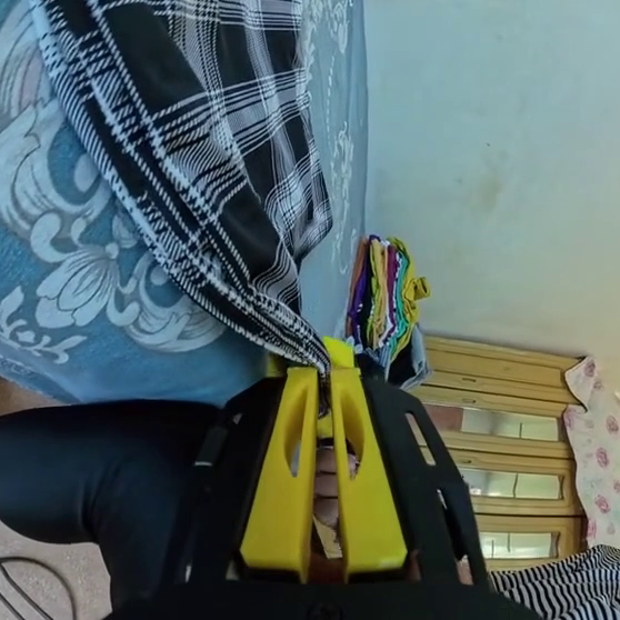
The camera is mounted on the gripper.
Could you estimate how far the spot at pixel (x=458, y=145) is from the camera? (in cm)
The depth is 96.2 centimetres.
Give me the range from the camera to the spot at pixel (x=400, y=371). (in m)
1.472 metres, roughly.
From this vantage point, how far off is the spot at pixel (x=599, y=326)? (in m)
It's about 1.416 metres away.
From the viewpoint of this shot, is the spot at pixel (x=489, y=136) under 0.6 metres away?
No.
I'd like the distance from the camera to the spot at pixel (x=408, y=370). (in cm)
Roughly 146.3 centimetres.
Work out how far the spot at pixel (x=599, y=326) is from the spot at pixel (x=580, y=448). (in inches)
I get 31.0 inches.
